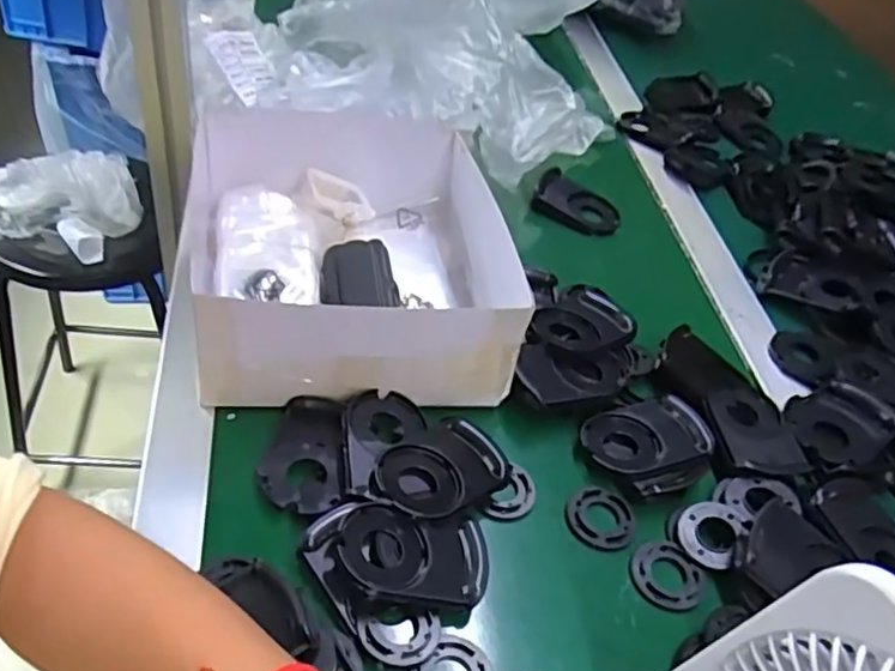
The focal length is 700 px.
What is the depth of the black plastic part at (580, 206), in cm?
66.1
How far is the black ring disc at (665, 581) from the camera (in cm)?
42.2
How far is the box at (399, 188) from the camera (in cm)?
49.7
